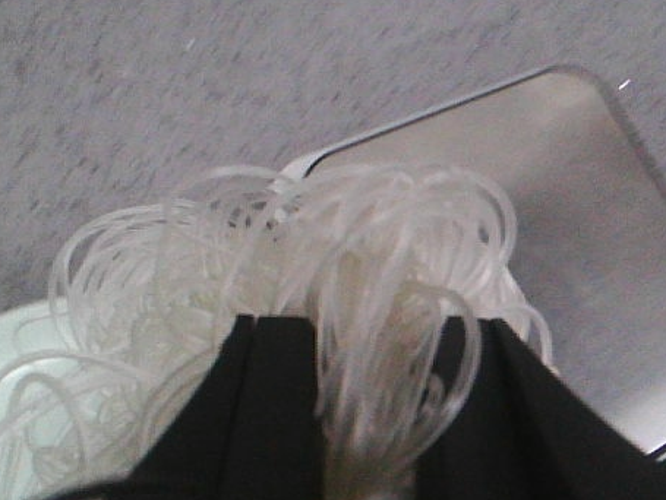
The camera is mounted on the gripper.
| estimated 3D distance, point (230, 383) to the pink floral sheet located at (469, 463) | No pink floral sheet visible. |
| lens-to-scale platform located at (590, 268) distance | 26.3 cm. |
